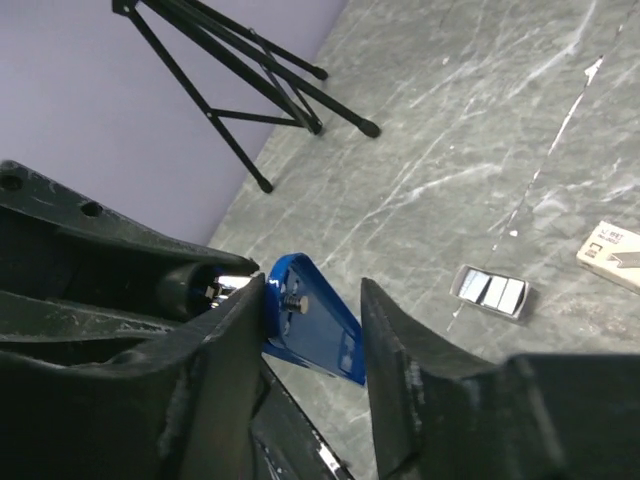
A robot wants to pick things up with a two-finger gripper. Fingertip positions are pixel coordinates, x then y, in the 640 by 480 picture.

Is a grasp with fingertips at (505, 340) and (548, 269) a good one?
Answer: No

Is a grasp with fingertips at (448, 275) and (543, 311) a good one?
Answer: Yes

